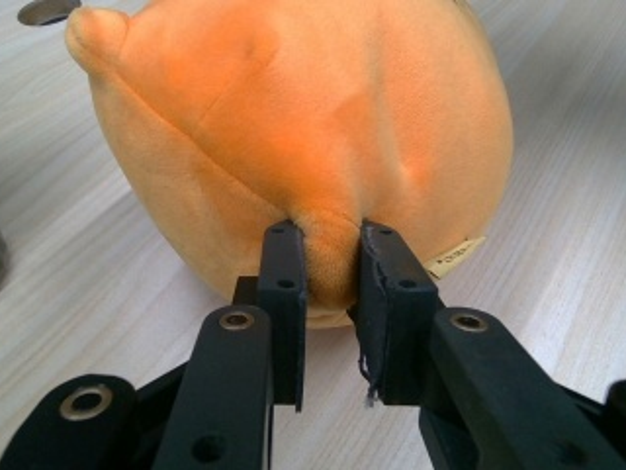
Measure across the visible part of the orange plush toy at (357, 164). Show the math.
Actual size: about 11.2 cm
Edge pixels: (120, 164), (509, 164)
Size in the image = 509 - 120 = 389 px
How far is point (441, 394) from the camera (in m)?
0.07
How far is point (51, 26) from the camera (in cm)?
32.2
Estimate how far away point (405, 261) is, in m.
0.08
